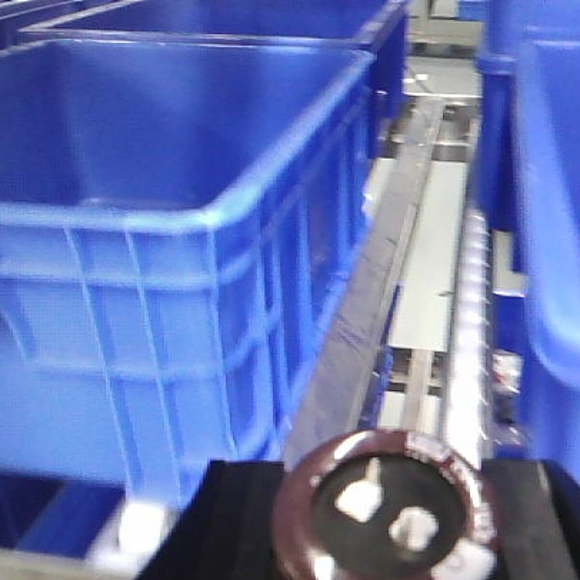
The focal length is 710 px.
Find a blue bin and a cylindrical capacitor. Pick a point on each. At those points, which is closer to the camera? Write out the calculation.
Blue bin: at (145, 222), depth ≈ 29.5 cm
Cylindrical capacitor: at (386, 529), depth ≈ 8.6 cm
Comparison: 8.6 < 29.5
Closer: cylindrical capacitor
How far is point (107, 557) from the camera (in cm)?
37.0
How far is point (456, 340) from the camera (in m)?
0.553
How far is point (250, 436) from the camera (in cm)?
37.4
